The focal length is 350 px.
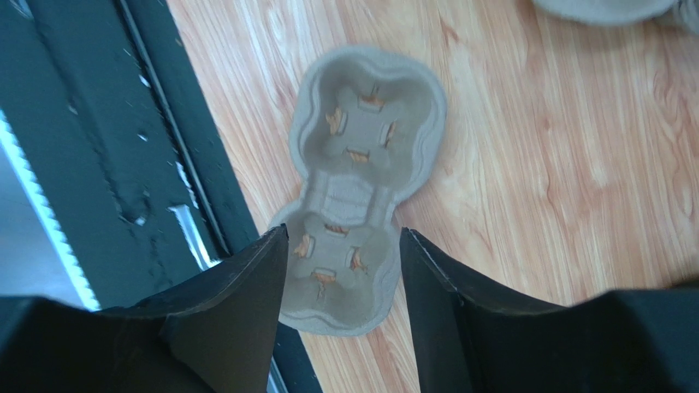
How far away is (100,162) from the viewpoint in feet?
0.947

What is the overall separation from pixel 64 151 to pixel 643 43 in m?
0.480

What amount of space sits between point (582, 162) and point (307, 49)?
0.251 meters

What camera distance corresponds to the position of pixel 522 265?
1.030ft

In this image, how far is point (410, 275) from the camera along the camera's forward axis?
128 millimetres

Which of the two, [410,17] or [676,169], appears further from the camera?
[676,169]

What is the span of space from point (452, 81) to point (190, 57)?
212 mm

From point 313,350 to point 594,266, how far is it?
26.7cm

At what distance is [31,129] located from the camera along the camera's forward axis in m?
0.282

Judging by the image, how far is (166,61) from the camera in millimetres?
284

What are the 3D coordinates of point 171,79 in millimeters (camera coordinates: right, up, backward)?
(-142, 95, -286)

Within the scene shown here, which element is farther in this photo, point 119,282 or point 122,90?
point 119,282

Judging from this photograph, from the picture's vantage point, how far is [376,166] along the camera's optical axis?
29.7 centimetres

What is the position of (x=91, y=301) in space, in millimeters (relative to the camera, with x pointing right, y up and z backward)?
(-224, -93, -308)

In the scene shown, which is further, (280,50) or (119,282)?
(119,282)

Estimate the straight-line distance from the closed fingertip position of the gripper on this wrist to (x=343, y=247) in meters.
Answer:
0.158

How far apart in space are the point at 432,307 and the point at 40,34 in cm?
35.1

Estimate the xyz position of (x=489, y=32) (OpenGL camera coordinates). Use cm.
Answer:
(11.6, 13.1, -28.1)

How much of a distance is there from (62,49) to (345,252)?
0.279m

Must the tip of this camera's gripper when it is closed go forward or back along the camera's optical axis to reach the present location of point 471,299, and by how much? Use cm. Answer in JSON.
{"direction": "back", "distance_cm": 7.4}

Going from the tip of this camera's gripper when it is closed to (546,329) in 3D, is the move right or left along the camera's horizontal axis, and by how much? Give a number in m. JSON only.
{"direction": "right", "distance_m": 0.026}

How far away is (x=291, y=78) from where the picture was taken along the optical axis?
0.935 ft

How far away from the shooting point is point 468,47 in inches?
11.12

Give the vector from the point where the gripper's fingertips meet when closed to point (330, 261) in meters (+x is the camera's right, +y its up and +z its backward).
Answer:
(-0.012, -0.041, -0.158)

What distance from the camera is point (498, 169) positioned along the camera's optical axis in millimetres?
299
